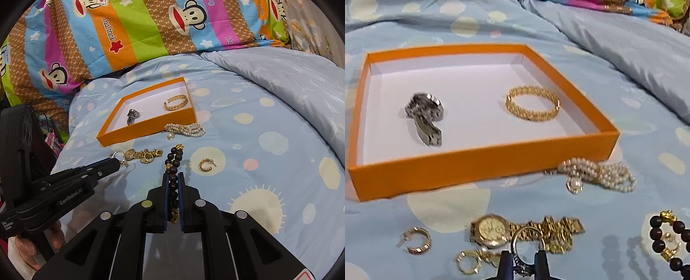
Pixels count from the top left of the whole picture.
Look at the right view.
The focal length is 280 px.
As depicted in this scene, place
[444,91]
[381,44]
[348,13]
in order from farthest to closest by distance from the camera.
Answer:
[348,13], [381,44], [444,91]

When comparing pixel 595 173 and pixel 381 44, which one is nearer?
pixel 595 173

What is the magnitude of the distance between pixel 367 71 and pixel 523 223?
24.4cm

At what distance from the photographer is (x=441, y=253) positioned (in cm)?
14.7

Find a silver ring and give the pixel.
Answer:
(522, 254)

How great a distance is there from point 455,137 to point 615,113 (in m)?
0.193

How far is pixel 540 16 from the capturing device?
1.939ft

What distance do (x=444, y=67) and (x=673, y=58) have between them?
0.452m

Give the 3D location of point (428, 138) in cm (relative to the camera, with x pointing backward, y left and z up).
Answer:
(-21.3, 7.0, 0.3)

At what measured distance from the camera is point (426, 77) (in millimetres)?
308

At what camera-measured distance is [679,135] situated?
12.38 inches

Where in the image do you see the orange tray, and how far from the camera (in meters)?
[477,163], 0.182 meters

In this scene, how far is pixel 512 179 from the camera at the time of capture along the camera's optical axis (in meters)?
0.200

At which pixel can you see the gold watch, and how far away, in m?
(522, 230), 0.167 m

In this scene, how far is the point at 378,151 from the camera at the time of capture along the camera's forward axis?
204mm

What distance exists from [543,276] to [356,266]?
0.110m

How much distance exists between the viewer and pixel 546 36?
18.98 inches

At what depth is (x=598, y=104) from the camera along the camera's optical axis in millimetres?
330

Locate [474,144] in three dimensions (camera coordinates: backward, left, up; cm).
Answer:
(-23.0, 3.5, -0.3)

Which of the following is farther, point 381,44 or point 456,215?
point 381,44
